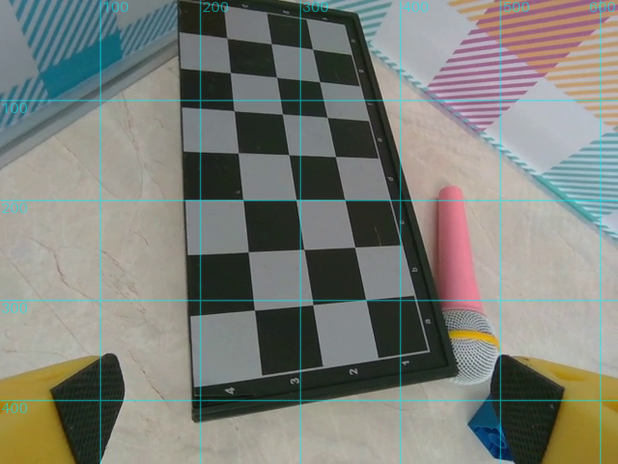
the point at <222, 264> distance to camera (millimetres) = 248
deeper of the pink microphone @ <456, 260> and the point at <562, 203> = point at <562, 203>
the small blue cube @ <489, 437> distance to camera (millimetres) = 287
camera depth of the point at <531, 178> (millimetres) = 434
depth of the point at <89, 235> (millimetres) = 269
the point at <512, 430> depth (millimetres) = 85
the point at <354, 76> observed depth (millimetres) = 356
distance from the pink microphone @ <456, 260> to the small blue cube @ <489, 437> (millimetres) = 138
